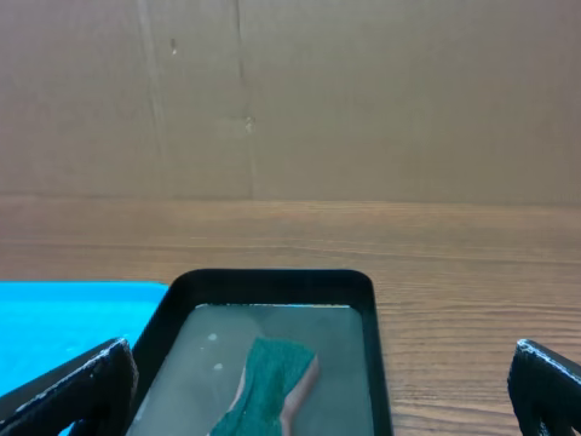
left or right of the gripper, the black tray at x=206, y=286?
left
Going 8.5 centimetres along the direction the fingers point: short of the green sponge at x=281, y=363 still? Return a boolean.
True
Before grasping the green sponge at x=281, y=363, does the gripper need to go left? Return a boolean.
True
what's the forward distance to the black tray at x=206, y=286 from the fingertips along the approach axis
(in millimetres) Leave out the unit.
251
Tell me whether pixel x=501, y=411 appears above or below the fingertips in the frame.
Below
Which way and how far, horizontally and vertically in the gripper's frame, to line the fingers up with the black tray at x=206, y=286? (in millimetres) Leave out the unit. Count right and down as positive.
-113, 152
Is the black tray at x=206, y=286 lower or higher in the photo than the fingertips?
Higher
